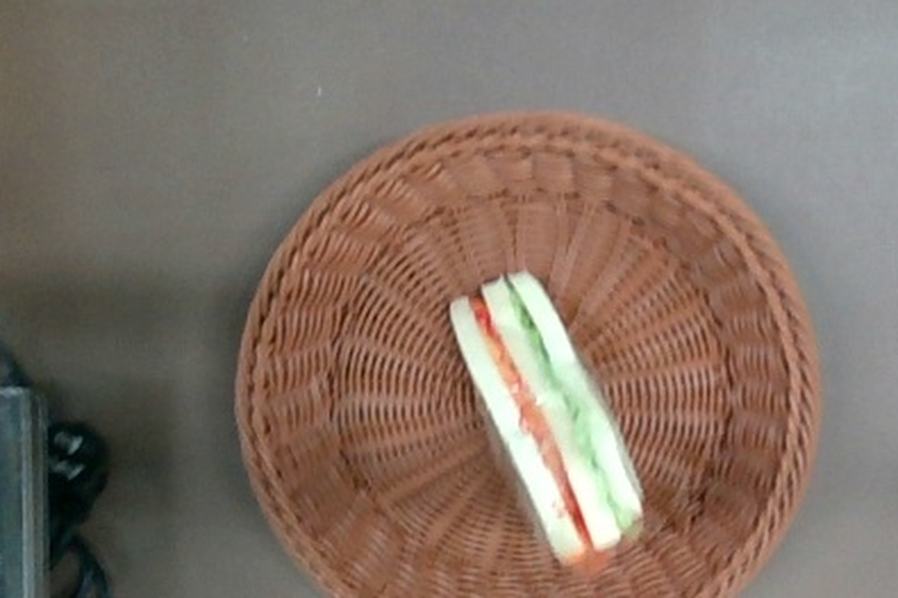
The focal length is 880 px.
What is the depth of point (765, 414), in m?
0.463
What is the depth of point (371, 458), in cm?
49.7
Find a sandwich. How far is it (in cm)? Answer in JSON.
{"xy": [546, 414], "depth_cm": 40.7}
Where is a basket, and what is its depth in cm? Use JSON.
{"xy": [380, 485], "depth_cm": 50.2}
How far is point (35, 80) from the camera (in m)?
0.449
